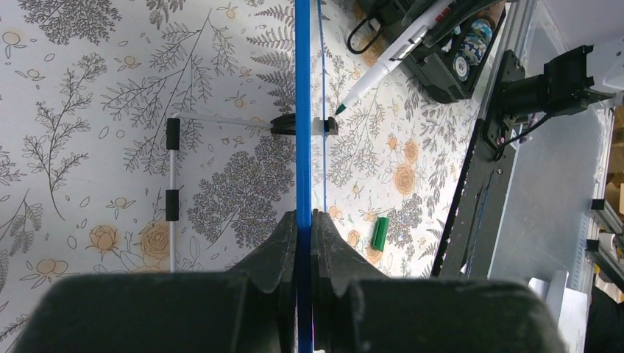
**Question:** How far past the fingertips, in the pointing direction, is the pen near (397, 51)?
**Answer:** Around 0.074 meters

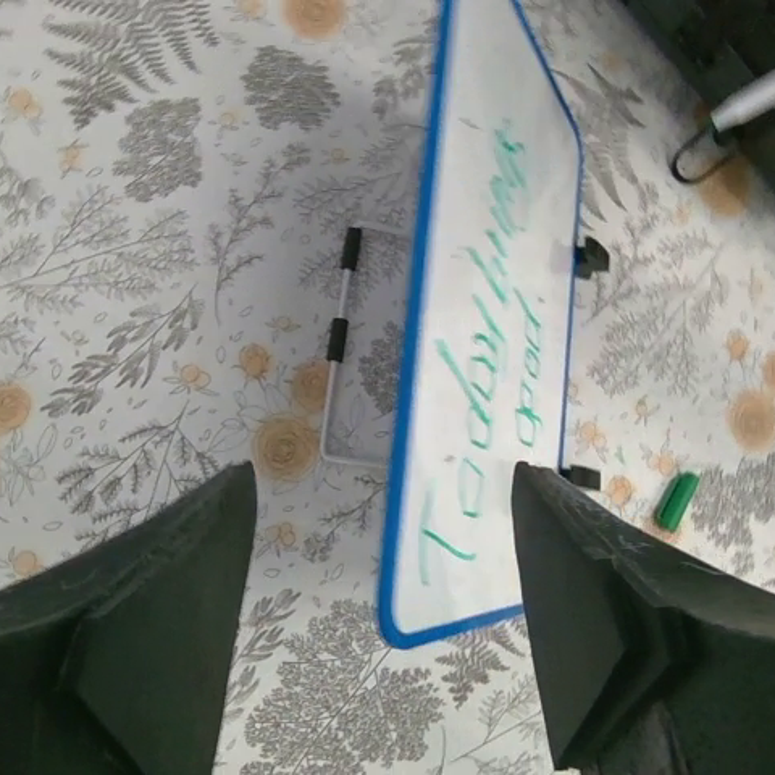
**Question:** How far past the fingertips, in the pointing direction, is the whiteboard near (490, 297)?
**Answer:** Around 0.154 meters

